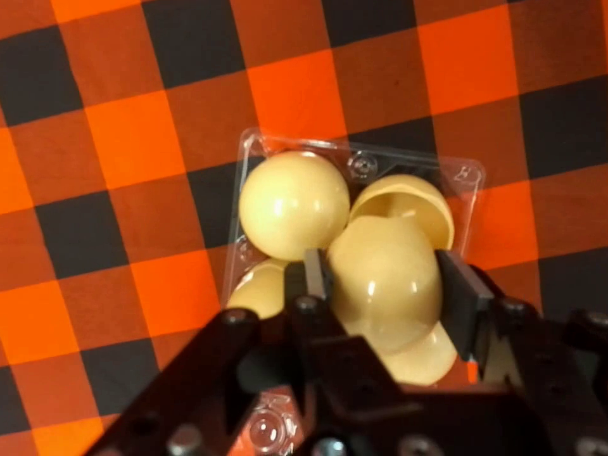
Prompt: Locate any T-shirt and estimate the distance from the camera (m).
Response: not in view

Prompt: Say the depth of point (208, 114). Report lengths in m. Leave out the unit.
Response: 0.222

Prompt: What's the z-distance of point (116, 412) from the camera? Report lengths in m. Leave out the unit.
Response: 0.256

Prompt: The pale eggshell at (387, 297) — depth? Report lengths in m. Leave out the unit.
Response: 0.146

